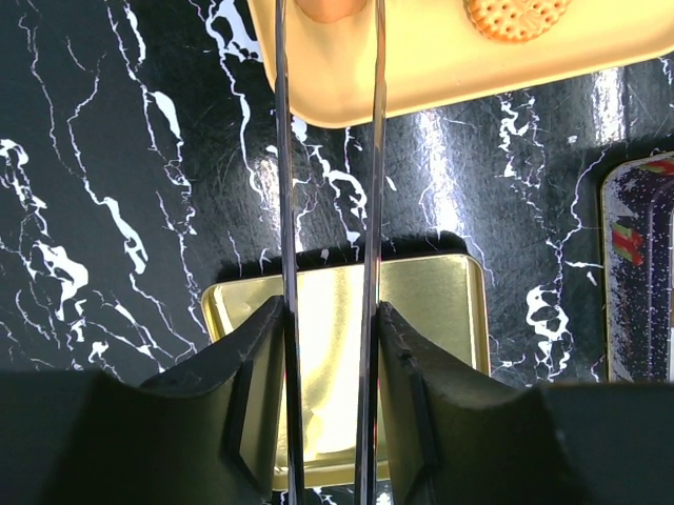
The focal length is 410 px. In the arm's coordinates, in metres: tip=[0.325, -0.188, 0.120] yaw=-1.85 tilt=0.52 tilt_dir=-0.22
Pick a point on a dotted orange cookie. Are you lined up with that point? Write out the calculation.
Dotted orange cookie: pixel (503, 20)
Going straight down, the gripper lands at: (342, 228)
Error right in the image ≈ 0.077 m
Error up in the image ≈ 0.109 m
Image right, in the arm's axes = (cos(yaw), sin(yaw)) = (cos(-1.85), sin(-1.85)) = (-0.276, -0.961)
Image up, in the arm's axes = (-sin(yaw), cos(yaw)) = (0.961, -0.276)
Move = error right · image right + error up · image up = 0.077 · (-0.276, -0.961) + 0.109 · (0.961, -0.276) = (0.083, -0.104) m
Goal = tip + move = (0.325, -0.188) + (0.083, -0.104) = (0.408, -0.292) m
Distance to move = √(0.083² + (-0.104)²) = 0.133 m
Lined up (within 0.02 m)? 0.133 ≥ 0.02, so no
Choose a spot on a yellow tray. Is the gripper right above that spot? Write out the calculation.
Yellow tray: pixel (440, 63)
Going straight down, the gripper lands at: (342, 228)
Error right in the image ≈ 0.051 m
Error up in the image ≈ 0.092 m
Image right, in the arm's axes = (cos(yaw), sin(yaw)) = (cos(-1.85), sin(-1.85)) = (-0.276, -0.961)
Image up, in the arm's axes = (-sin(yaw), cos(yaw)) = (0.961, -0.276)
Move = error right · image right + error up · image up = 0.051 · (-0.276, -0.961) + 0.092 · (0.961, -0.276) = (0.074, -0.074) m
Goal = tip + move = (0.325, -0.188) + (0.074, -0.074) = (0.399, -0.262) m
Distance to move = √(0.074² + (-0.074)²) = 0.105 m
Lined up (within 0.02 m)? 0.105 ≥ 0.02, so no
